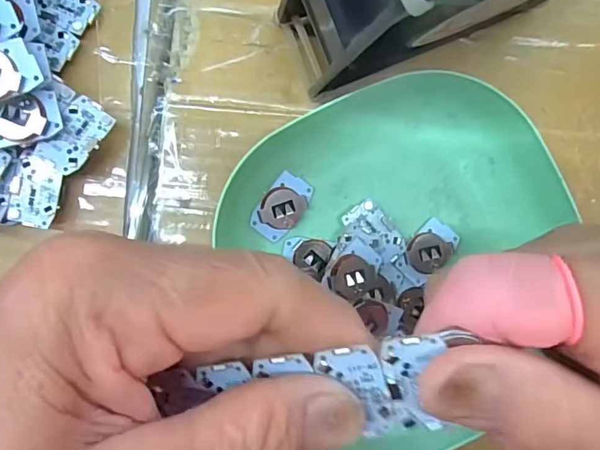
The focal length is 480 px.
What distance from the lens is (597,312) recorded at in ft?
0.372

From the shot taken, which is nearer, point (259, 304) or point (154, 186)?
point (259, 304)

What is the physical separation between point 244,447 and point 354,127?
14.6 centimetres

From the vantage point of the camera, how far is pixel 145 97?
20.6cm

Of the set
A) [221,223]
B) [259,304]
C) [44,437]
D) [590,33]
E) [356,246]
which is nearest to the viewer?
[44,437]

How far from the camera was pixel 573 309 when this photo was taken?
11.4cm

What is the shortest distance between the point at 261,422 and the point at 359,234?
0.109m

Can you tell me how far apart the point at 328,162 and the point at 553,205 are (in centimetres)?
9.6

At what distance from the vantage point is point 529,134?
7.79 inches

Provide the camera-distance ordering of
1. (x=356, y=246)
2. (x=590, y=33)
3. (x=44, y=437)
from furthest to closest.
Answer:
1. (x=590, y=33)
2. (x=356, y=246)
3. (x=44, y=437)

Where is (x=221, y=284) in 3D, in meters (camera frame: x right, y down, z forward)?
(-0.018, 0.013, 0.109)

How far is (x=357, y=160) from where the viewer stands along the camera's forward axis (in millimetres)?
216

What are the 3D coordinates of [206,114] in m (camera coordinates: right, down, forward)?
(-0.042, -0.049, 0.208)

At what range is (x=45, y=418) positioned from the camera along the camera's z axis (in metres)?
0.090

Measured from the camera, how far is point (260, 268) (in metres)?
0.115

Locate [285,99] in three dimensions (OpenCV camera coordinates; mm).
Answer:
(-7, -57, 214)

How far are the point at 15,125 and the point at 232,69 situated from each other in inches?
3.57

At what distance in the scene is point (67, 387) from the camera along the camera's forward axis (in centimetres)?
9.3

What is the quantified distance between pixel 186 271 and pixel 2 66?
4.28 inches

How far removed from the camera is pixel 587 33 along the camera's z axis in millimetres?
229

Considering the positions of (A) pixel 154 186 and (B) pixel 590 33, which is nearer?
(A) pixel 154 186

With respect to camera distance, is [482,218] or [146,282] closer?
[146,282]

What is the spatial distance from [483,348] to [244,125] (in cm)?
13.6
